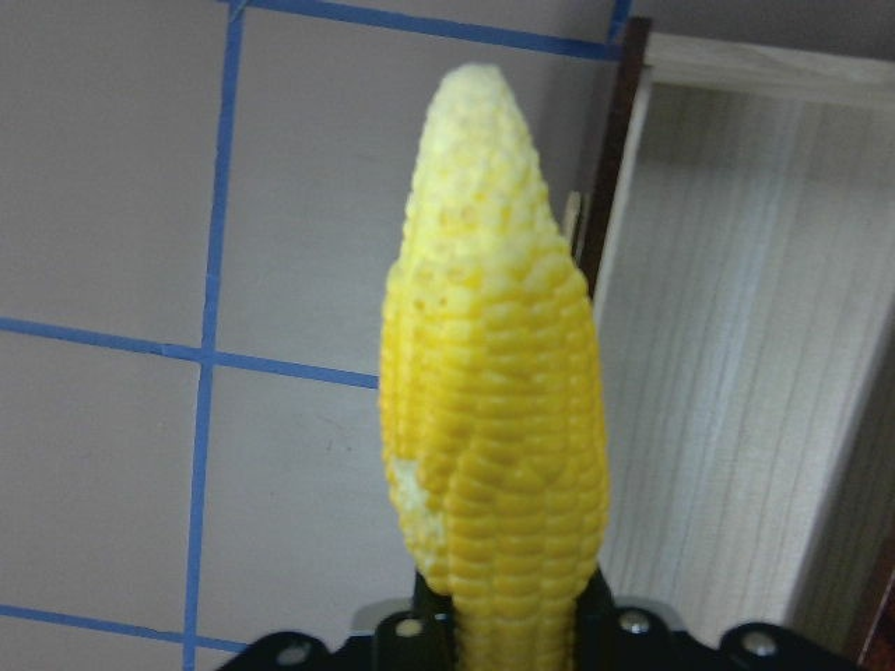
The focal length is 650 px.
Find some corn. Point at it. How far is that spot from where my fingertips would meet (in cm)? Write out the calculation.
Where the fingertips would meet: at (501, 570), depth: about 16.0 cm
Corn: at (492, 401), depth: about 11.2 cm
Forward = object depth - fingertip depth = 11.2 - 16.0 = -4.8 cm
Right of the fingertips: about -0.5 cm
Down from the fingertips: about -4.6 cm
Distance = sqrt(forward^2 + right^2 + down^2) = sqrt((-4.8)^2 + (-0.5)^2 + (-4.6)^2) = 6.7 cm
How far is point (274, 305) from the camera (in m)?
0.456
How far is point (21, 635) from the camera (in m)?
0.531
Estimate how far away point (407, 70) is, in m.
0.417
